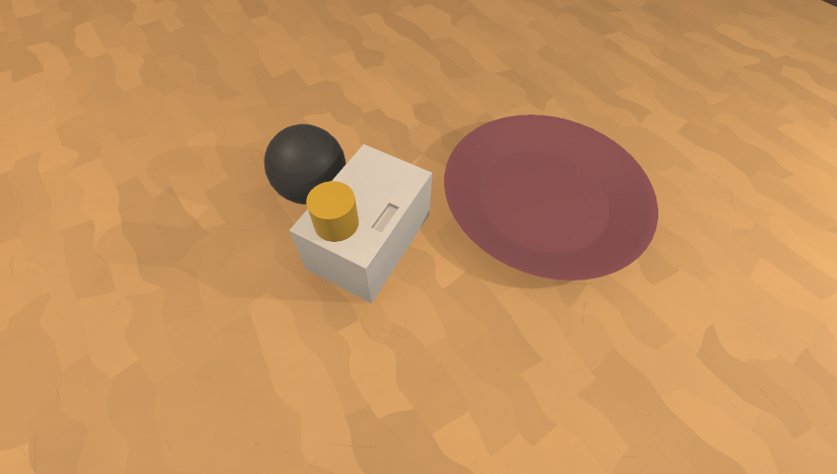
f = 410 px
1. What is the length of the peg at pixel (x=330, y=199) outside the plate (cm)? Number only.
2.6
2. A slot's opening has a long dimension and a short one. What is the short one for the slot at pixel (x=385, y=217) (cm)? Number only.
0.8
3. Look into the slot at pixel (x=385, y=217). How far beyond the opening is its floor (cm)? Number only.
0.4
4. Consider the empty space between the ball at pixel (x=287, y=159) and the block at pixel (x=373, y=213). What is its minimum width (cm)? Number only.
0.9
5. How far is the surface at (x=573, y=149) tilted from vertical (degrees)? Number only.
63
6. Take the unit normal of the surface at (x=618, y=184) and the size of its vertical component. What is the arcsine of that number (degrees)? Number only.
63
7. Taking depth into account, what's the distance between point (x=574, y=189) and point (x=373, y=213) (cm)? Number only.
19.5
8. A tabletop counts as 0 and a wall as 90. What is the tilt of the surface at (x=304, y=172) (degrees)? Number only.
53
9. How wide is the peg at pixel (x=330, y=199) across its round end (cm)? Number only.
3.1
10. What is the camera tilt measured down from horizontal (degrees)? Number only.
57
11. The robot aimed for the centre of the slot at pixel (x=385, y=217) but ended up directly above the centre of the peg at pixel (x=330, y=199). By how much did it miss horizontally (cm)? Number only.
3.4
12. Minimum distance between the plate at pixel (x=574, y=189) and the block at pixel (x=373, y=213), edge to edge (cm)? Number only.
1.4
